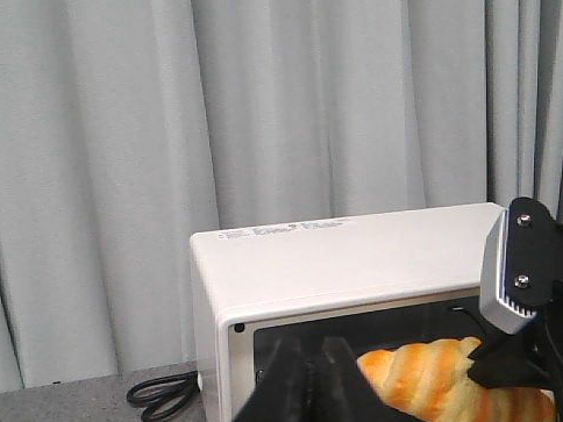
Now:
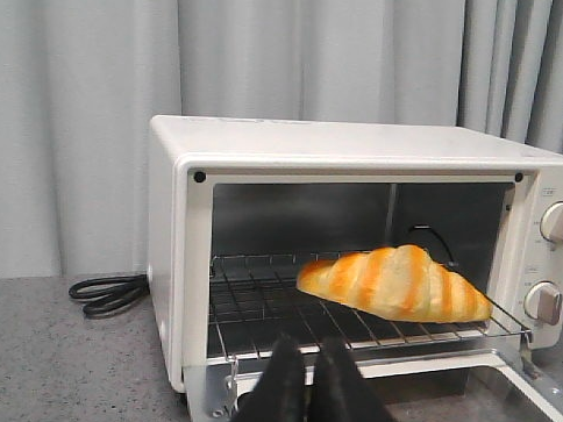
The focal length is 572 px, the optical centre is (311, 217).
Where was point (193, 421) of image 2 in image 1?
out of view
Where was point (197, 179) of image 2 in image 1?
[237, 330]
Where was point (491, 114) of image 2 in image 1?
[521, 169]
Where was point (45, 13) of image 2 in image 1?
[85, 136]
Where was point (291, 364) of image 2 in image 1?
on the gripper
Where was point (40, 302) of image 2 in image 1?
[101, 409]
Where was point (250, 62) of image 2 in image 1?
[278, 154]
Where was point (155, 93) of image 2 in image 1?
[191, 198]
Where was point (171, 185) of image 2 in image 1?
[214, 336]
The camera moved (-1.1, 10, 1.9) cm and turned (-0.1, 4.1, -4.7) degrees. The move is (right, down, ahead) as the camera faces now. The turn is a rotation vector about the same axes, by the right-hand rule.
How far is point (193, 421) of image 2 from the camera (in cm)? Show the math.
In image 1: out of view, so can't triangulate
Estimated depth ≈ 37.6 cm
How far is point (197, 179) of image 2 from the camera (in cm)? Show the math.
In image 1: (237, 330)
Lens distortion: small
With the camera's turn undone = (237, 330) rotated by (0.1, -4.1, 4.7) degrees = (186, 322)
Shift in y = 322 − 179 = 143 px
Pixels from centre = 322 − 217 = 105 px
Depth = (focal length × move down − pixels from centre × move ahead) / shift = (572 × 10 − 105 × 1.9) / 143 = (5720 − 199.5) / 143 = 5520.5 / 143 = 38.6 cm
